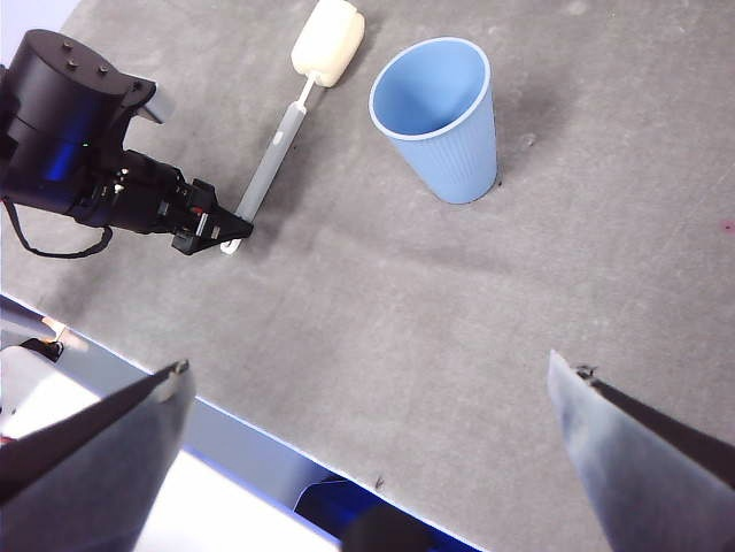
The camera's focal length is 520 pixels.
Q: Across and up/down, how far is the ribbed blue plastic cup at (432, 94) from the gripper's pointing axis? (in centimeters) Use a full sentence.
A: The alignment correction needed for the ribbed blue plastic cup at (432, 94) in gripper coordinates is 4.3 centimeters right and 5.7 centimeters up.
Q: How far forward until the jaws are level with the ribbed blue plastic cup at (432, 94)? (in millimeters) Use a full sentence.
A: Depth-wise, along the approach, the ribbed blue plastic cup at (432, 94) lies in front of the fingers by 297 millimeters.
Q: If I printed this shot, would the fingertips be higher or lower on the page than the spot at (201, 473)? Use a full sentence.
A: The fingertips are higher in the shot.
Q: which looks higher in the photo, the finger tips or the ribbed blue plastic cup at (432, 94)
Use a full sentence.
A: The ribbed blue plastic cup at (432, 94) is higher in the photo.
